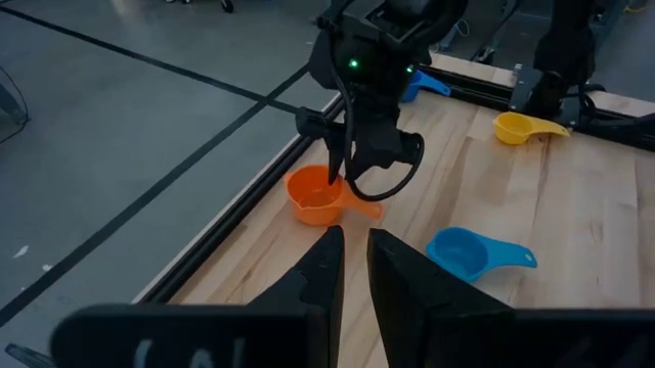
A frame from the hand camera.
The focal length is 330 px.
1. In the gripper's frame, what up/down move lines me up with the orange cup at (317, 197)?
The TCP, moving up or down in the gripper frame to center on the orange cup at (317, 197), needs to go 13.7cm down.
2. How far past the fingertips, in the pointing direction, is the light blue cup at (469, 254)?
Along the gripper's pointing direction, the light blue cup at (469, 254) lies ahead of the fingertips by 28.2cm.
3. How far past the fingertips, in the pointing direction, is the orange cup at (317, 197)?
Along the gripper's pointing direction, the orange cup at (317, 197) lies ahead of the fingertips by 38.5cm.
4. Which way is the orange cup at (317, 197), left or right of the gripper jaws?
In this image, the orange cup at (317, 197) sits on the gripper's left.
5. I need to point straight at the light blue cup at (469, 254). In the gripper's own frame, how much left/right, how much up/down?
The in-plane displacement from the gripper axis to the light blue cup at (469, 254) amounts to 17.2cm to the right and 17.5cm down.
